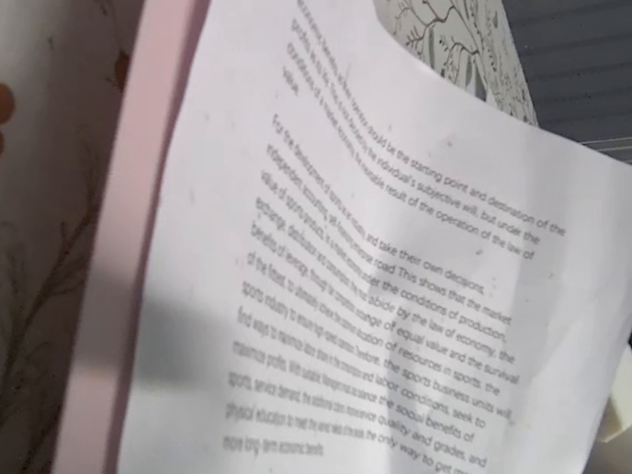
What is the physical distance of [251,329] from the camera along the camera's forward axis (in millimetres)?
120

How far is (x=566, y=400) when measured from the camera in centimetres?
21.8

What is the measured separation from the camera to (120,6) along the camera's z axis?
0.120m

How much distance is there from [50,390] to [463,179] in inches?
5.66

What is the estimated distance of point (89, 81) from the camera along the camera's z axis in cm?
11.1

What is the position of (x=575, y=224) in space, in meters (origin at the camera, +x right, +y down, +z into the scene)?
(0.082, -0.004, 0.216)

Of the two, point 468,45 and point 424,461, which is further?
point 468,45

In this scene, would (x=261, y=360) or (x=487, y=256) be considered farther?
(x=487, y=256)

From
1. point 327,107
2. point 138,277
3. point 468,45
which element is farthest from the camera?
point 468,45

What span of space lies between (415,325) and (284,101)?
0.098m

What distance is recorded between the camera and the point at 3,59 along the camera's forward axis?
93mm

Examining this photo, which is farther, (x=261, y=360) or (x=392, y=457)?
(x=392, y=457)

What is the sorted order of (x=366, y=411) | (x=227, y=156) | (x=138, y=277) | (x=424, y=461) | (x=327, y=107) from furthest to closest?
(x=424, y=461)
(x=366, y=411)
(x=327, y=107)
(x=227, y=156)
(x=138, y=277)

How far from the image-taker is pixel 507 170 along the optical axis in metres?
0.208

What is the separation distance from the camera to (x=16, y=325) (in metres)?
0.095

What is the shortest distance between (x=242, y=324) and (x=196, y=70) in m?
0.046

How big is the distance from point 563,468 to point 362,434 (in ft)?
0.263

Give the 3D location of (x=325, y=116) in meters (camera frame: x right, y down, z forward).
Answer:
(0.001, -0.027, 0.148)

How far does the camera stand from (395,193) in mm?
193

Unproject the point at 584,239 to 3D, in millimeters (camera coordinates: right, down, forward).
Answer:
(85, 0, 218)

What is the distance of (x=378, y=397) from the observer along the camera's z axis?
192mm

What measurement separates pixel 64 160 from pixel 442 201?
128mm
